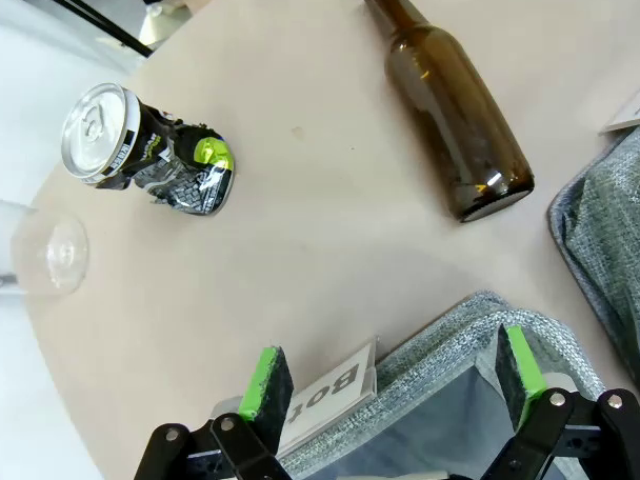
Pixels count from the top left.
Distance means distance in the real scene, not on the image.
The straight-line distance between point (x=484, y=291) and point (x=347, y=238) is 4 inches.
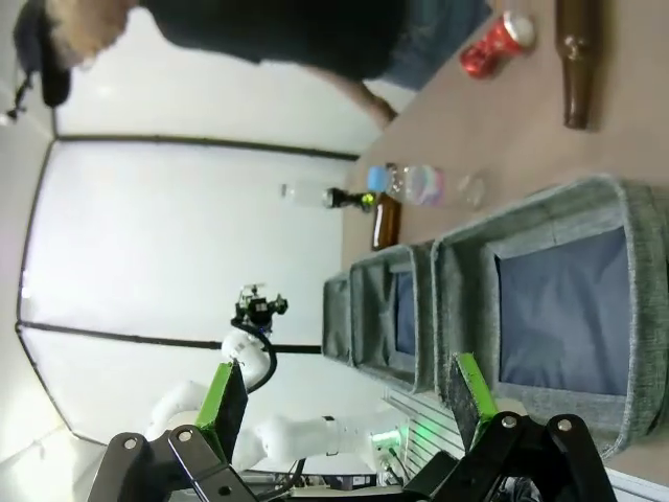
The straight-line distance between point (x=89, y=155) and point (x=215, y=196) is 27 inches.
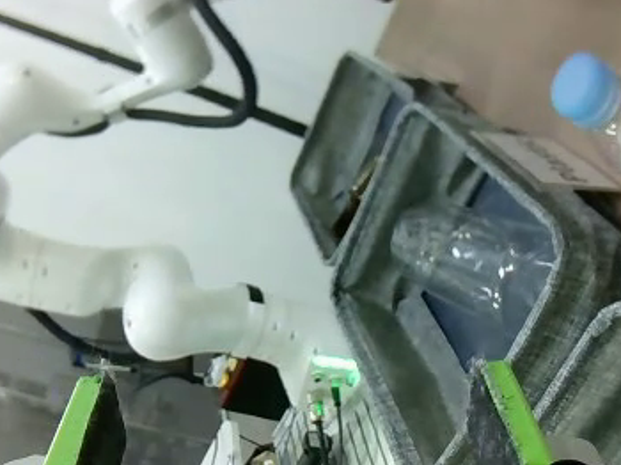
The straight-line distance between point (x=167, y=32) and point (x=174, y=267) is 14 inches.
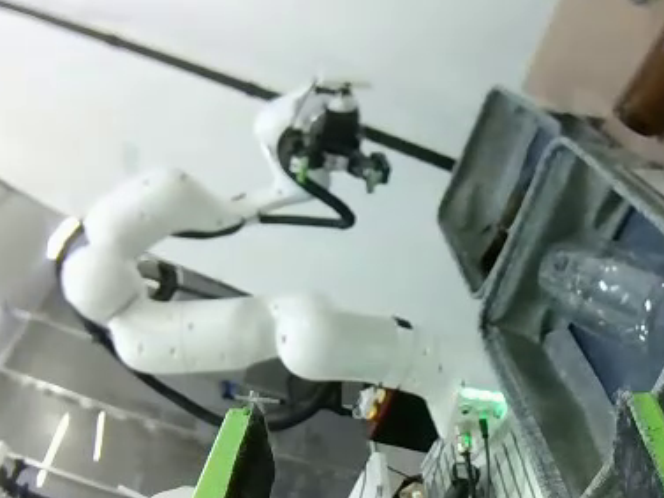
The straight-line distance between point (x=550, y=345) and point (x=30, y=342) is 170 inches.
